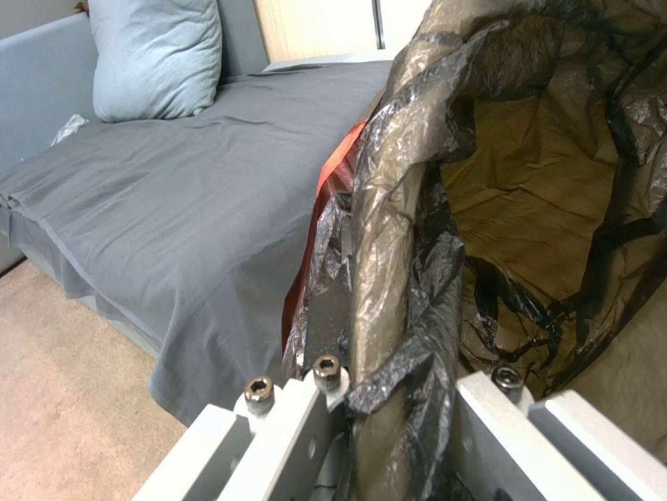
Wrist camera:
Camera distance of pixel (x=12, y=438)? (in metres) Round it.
Close to 0.70 metres.
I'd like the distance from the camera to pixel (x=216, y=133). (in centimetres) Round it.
It's 77 centimetres away.
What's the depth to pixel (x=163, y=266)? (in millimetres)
That's 461 millimetres.
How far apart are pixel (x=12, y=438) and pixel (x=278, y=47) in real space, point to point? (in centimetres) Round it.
That's roughly 99 centimetres.
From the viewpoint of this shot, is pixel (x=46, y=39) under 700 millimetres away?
No
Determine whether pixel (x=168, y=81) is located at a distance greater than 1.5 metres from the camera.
No
